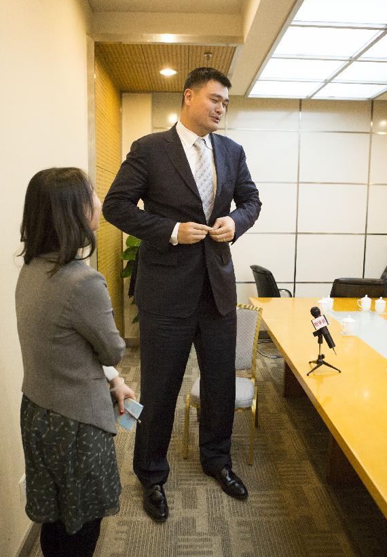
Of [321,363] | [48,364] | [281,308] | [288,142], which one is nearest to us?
[48,364]

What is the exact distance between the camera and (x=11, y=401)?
5.74 feet

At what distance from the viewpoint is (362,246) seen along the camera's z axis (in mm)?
5314

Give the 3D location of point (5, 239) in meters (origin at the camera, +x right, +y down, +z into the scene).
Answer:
(-0.72, -0.15, 1.66)

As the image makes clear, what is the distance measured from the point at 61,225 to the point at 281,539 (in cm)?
172

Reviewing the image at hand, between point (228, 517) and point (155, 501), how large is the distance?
0.36 metres

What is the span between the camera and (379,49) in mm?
3321

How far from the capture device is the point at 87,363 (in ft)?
3.92

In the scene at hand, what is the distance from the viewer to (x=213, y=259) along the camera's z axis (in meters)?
1.98

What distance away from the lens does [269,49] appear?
135 inches

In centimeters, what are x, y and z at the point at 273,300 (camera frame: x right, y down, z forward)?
(68, 19, 367)

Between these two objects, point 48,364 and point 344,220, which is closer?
point 48,364

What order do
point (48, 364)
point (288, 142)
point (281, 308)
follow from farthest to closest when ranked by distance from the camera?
point (288, 142)
point (281, 308)
point (48, 364)

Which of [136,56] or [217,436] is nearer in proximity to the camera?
[217,436]

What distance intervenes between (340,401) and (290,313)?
1531 mm

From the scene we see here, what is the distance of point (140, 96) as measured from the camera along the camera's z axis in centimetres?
486

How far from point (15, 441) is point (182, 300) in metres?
0.91

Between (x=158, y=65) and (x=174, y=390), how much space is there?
122 inches

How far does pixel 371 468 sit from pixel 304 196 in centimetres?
437

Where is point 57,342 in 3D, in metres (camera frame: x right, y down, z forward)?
(-0.36, 0.17, 1.14)

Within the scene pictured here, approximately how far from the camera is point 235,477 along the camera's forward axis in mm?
2283

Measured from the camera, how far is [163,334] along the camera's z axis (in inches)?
79.1

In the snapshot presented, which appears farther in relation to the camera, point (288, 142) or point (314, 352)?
point (288, 142)
